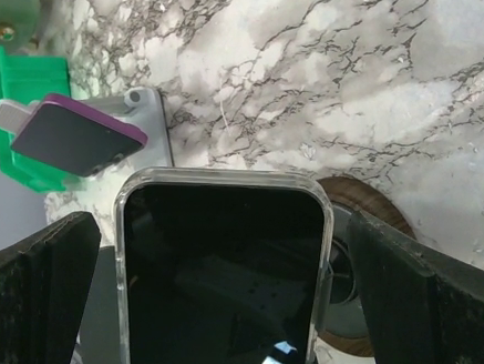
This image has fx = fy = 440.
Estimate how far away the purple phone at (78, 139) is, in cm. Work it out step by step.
Real span: about 7.1 cm
Edges: (28, 119), (124, 158)
Span in pixels = sqrt((124 - 28)^2 + (158 - 119)^2) = 104 px
Distance = focal length * real span / span in pixels = 440 * 7.1 / 104 = 30.0 cm
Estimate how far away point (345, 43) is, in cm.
21.8
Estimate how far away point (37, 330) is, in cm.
10.5
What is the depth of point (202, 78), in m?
0.321
